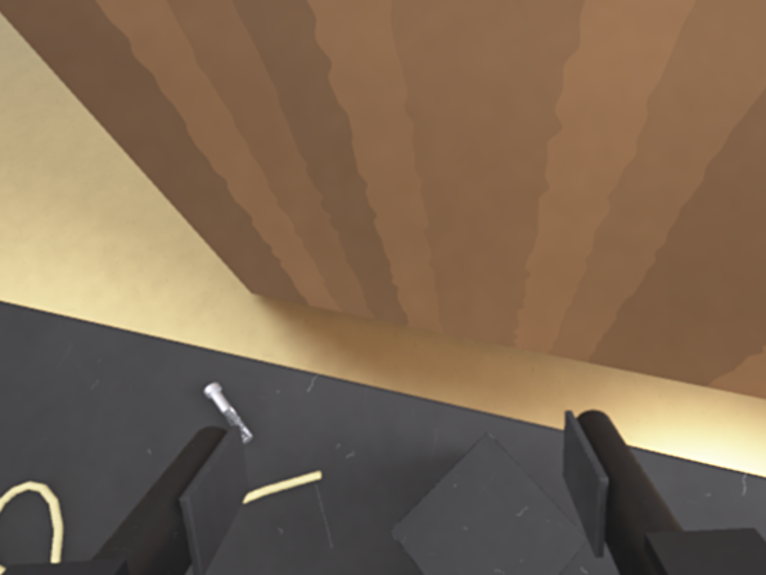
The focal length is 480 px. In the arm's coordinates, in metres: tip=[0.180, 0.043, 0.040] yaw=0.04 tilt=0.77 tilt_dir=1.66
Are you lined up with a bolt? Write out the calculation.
Bolt: pixel (226, 409)
Where the gripper would land if it went straight down: (430, 483)
Error right in the image ≈ -0.103 m
Error up in the image ≈ 0.039 m
Image right, in the arm's axes = (cos(yaw), sin(yaw)) = (cos(0.04), sin(0.04)) = (0.999, 0.040)
Image up, in the arm's axes = (-sin(yaw), cos(yaw)) = (-0.040, 0.999)
Move = error right × image right + error up × image up = -0.103 × (0.999, 0.040) + 0.039 × (-0.040, 0.999) = (-0.104, 0.035) m
Target = tip + move = (0.180, 0.043) + (-0.104, 0.035) = (0.076, 0.078) m
Distance to move = √((-0.104)² + 0.035²) = 0.110 m
Lined up (within 0.02 m)? 0.110 ≥ 0.02, so no
